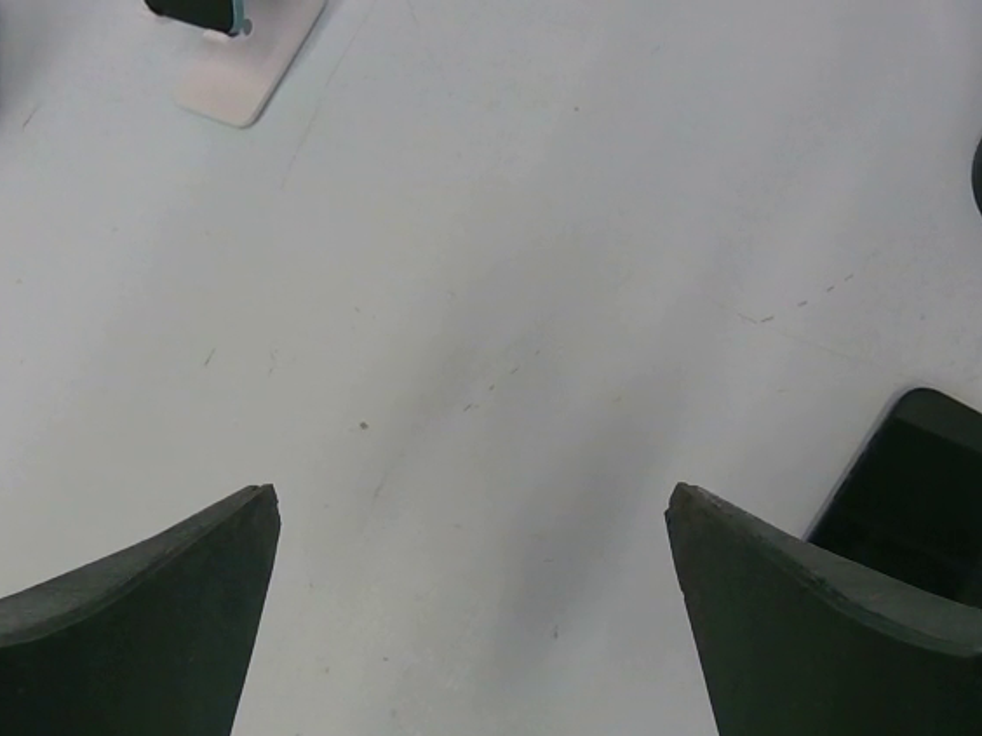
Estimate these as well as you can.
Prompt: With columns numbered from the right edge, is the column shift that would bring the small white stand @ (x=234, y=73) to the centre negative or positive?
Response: negative

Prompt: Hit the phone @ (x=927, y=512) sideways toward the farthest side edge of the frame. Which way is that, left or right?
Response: left

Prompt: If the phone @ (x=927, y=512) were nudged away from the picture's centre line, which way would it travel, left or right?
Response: right

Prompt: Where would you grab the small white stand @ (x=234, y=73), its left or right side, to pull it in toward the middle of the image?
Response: right

